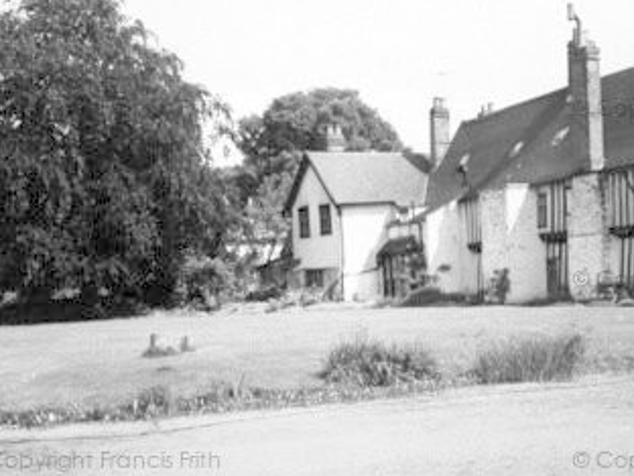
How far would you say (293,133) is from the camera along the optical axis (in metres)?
72.5

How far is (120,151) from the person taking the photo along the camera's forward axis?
126 ft

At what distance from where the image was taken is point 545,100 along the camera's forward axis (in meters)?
42.8

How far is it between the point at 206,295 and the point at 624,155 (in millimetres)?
18392

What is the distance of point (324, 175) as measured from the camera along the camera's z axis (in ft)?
158

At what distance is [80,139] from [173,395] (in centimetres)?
2474

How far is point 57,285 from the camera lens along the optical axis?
123 ft

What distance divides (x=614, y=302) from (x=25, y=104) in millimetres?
22379

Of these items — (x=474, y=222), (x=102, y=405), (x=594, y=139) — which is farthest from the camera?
(x=474, y=222)

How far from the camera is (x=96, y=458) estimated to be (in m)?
10.9

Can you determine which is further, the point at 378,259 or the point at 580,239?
the point at 378,259

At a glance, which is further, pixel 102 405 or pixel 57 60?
pixel 57 60

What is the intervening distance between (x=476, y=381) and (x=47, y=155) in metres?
24.3

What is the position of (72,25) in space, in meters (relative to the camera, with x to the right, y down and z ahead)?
(-9.18, -8.01, 38.00)

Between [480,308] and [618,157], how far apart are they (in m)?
8.06

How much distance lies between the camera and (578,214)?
35.8 m

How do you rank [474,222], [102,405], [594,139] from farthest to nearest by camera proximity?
[474,222], [594,139], [102,405]

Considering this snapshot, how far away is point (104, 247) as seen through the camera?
3854 centimetres

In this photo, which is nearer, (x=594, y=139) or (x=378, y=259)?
(x=594, y=139)

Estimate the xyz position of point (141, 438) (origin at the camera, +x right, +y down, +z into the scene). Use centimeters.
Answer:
(-219, 252, 1228)

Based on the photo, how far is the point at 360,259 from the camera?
154 feet

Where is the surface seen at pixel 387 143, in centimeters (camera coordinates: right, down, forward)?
(548, -735, 7474)

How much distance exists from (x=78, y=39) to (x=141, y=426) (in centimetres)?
2749
